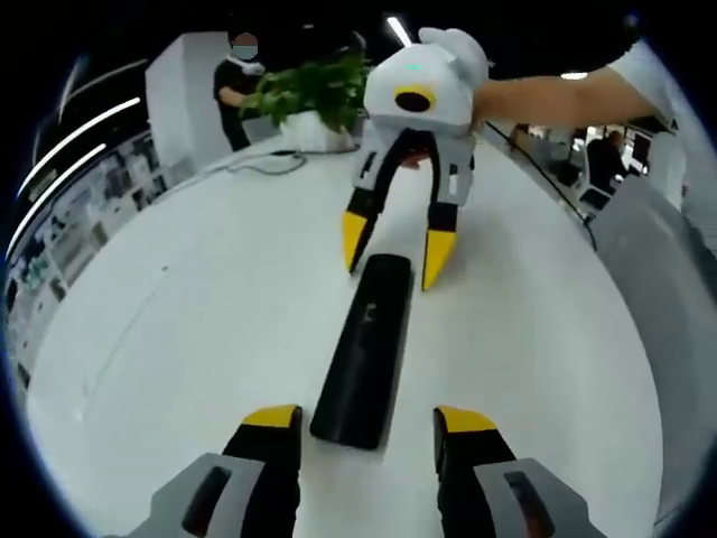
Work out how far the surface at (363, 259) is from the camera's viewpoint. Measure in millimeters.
Approximately 223 millimeters.
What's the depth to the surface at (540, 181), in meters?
Around 2.546 meters.
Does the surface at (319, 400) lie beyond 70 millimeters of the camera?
Yes.
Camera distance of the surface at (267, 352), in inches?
Estimated at 6.1 inches.
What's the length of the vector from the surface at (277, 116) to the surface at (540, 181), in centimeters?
That's roughly 360.4 centimeters.
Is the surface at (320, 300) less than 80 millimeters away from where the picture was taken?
No.
